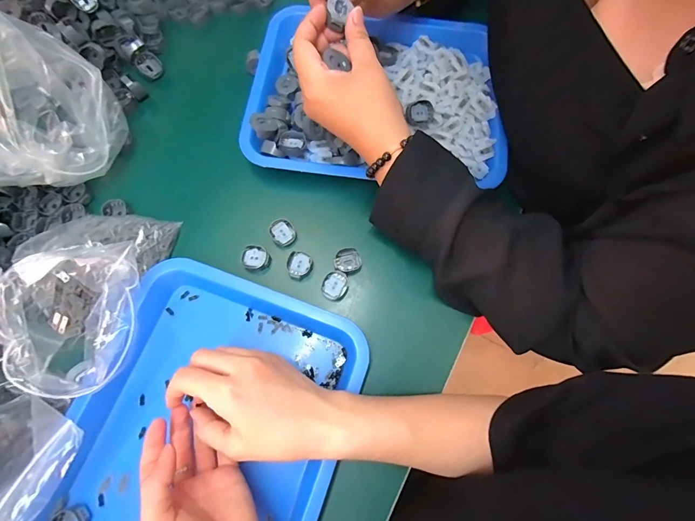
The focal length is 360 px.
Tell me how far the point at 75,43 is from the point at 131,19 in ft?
0.246

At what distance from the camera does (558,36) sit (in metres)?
0.293

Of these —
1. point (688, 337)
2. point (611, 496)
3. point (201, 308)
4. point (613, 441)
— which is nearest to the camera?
point (611, 496)

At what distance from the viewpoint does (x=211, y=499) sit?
0.896ft

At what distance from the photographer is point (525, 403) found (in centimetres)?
29.9

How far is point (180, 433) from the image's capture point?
0.299 m

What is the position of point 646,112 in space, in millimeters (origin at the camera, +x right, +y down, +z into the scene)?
(195, -96, 235)

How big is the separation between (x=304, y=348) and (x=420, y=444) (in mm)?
133

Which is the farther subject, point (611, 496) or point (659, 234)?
point (659, 234)

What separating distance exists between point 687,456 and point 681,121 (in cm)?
18.7

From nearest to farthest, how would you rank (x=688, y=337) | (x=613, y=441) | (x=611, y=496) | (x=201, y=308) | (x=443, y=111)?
(x=611, y=496) < (x=613, y=441) < (x=688, y=337) < (x=201, y=308) < (x=443, y=111)

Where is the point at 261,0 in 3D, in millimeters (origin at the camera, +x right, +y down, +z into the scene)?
(-114, -344, 477)

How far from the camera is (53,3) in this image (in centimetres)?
41.3

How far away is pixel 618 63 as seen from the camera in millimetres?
256

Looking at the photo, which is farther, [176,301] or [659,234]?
[176,301]

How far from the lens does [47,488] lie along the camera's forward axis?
0.868ft

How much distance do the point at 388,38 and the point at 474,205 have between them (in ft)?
0.874

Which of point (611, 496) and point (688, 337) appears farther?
point (688, 337)

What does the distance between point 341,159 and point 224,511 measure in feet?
1.062

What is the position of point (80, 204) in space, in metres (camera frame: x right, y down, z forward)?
(-0.288, -0.061, 0.389)

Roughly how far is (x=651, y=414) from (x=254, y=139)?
0.401m

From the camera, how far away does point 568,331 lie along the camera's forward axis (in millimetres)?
294

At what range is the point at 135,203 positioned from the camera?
1.295ft
